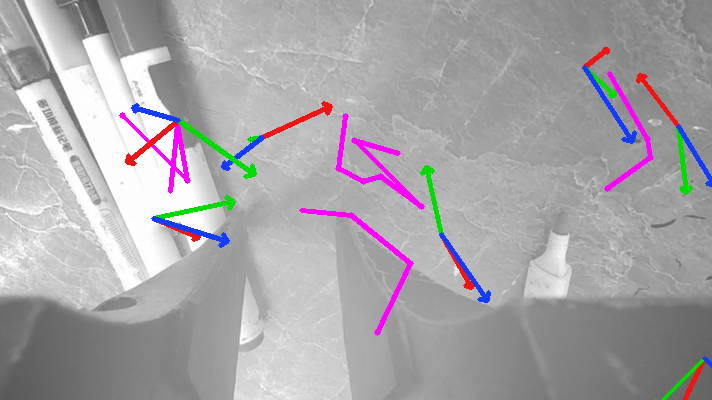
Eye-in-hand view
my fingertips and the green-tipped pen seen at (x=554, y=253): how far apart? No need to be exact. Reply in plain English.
The separation between the fingertips and the green-tipped pen seen at (x=554, y=253) measures 0.09 meters.

